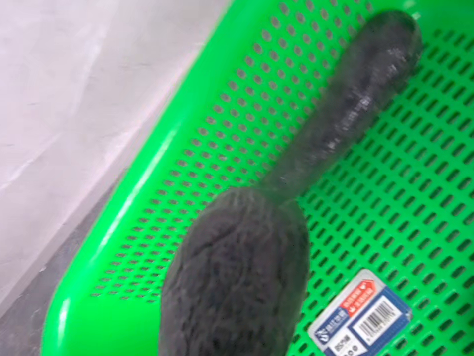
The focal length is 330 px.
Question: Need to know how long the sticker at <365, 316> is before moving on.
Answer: 5 cm

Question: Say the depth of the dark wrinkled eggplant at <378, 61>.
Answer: 18 cm

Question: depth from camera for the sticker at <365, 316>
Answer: 20 cm

